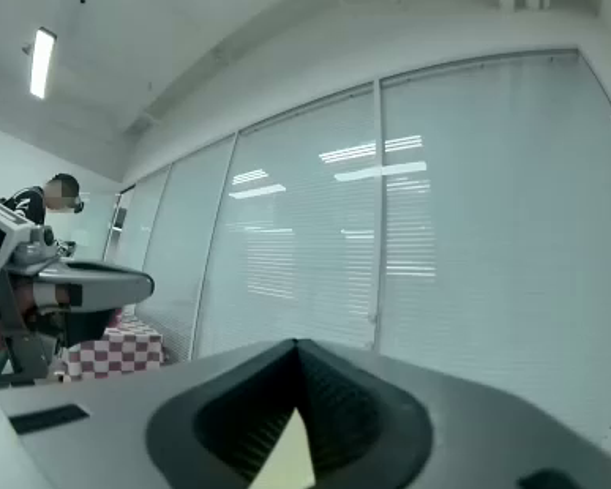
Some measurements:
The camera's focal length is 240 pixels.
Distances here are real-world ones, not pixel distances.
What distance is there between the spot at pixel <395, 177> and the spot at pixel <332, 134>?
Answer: 45 centimeters
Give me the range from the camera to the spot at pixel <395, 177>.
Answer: 96 centimeters
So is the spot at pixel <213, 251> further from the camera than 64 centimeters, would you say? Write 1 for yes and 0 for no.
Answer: 1
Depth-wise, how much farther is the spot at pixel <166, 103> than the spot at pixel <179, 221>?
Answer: 87 centimeters
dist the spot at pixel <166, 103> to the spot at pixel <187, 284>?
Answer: 271 centimeters
